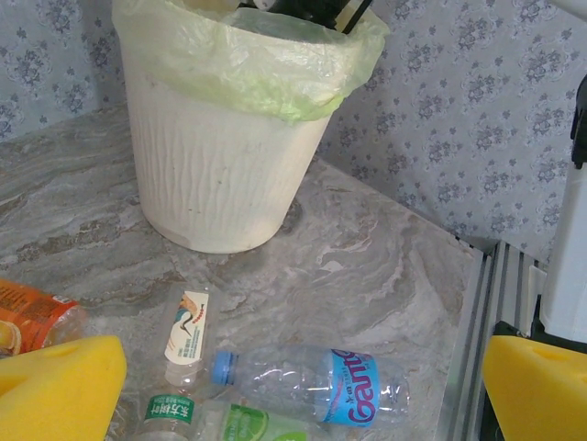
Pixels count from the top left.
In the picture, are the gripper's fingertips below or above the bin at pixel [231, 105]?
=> Below.
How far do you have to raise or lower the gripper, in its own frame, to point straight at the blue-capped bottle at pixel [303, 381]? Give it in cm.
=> 21.9 centimeters down.
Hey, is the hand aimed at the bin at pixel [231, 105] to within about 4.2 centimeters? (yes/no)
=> No.
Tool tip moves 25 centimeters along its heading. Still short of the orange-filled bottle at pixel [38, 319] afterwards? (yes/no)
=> No.
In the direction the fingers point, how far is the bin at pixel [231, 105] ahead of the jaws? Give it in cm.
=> ~25.4 centimeters.
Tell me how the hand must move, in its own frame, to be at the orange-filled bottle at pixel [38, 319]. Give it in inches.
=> 9.1 inches left, then 5.5 inches down, then 6.8 inches forward.
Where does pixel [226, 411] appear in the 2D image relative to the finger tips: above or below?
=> Below.
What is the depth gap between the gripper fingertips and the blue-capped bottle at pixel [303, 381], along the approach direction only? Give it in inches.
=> ~7.0 inches.
